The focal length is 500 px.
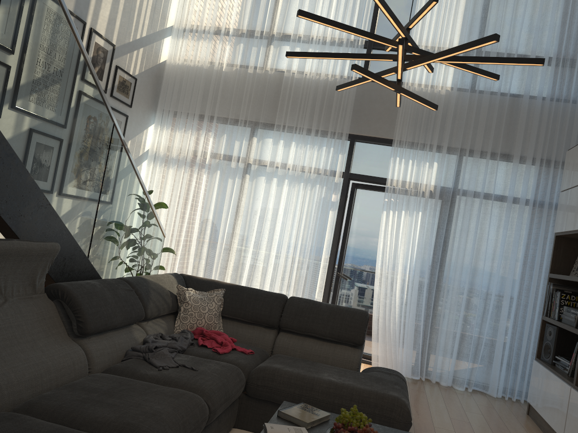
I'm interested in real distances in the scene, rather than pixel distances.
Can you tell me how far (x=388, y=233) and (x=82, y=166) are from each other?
3.31 meters

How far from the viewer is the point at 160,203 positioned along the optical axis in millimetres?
5566

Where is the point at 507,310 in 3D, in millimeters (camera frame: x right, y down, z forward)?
(2179, 936, 4988)

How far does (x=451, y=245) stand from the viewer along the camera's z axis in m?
5.14

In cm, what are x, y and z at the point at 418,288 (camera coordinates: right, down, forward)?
(135, 76, 523)

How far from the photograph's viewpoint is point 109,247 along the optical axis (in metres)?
3.46

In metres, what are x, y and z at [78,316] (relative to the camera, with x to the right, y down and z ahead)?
(-1.10, 0.52, 2.61)

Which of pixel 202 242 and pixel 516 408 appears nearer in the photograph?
pixel 516 408

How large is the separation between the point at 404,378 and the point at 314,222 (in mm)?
2208

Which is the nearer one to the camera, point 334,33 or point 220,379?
point 220,379

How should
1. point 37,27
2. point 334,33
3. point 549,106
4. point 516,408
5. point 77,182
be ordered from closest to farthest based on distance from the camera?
point 37,27 → point 77,182 → point 516,408 → point 549,106 → point 334,33

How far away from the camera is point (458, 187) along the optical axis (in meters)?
5.19

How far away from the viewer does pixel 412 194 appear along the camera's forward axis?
5.25 metres

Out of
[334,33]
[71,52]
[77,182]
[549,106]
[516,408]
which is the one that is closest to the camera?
[71,52]

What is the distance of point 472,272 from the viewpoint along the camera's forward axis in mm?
5179

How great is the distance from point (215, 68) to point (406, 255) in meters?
3.03

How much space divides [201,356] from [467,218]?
3.20 meters

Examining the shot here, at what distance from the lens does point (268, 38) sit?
5.75 metres

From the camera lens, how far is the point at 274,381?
9.93 ft

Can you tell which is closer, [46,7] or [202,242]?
[46,7]

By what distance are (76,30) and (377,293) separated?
367cm

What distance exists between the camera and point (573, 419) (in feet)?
11.5

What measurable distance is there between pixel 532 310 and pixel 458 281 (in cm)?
78
